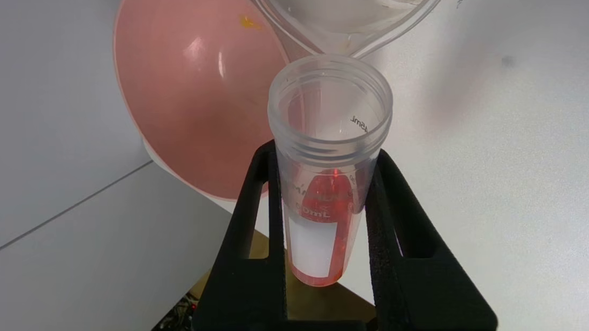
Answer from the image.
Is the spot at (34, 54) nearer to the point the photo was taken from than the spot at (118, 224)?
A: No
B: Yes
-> B
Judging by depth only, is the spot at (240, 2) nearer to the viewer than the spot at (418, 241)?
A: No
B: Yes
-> A
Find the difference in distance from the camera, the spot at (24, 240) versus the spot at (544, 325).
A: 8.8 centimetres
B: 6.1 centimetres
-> B
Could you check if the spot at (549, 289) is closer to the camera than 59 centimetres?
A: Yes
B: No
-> A
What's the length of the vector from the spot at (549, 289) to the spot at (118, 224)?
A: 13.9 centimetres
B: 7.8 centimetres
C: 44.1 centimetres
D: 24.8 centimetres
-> C
